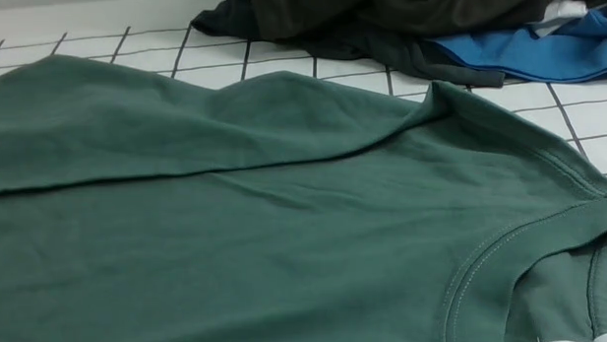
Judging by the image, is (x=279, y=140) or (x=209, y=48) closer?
(x=279, y=140)

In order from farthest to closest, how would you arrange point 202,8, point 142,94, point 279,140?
1. point 202,8
2. point 142,94
3. point 279,140

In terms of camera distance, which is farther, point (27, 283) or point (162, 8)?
point (162, 8)

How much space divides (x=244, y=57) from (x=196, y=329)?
0.291 m

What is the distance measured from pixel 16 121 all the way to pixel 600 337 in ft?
1.246

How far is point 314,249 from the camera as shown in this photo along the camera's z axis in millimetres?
417

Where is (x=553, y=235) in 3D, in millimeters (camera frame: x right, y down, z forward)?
(110, 28, 384)

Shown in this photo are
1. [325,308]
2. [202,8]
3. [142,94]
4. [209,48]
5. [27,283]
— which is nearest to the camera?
[325,308]

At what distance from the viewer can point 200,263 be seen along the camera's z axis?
420 mm

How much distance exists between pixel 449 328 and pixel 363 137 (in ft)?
0.560

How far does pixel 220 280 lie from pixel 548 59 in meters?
0.260

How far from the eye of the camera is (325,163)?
0.489m

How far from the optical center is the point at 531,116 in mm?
502

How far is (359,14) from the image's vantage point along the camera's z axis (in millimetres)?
594

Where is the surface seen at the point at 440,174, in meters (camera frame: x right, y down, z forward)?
(0.071, 0.002, 0.462)

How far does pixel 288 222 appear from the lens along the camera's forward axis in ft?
1.448

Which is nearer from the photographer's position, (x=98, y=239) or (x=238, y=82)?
(x=98, y=239)

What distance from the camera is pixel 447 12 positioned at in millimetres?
555

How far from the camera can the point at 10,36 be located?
2.390ft

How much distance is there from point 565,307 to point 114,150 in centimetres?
27.8

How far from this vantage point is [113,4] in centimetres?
76.6

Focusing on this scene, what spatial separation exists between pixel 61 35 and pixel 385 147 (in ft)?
1.070

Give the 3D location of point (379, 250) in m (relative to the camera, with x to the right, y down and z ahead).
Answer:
(0.035, 0.037, 0.408)
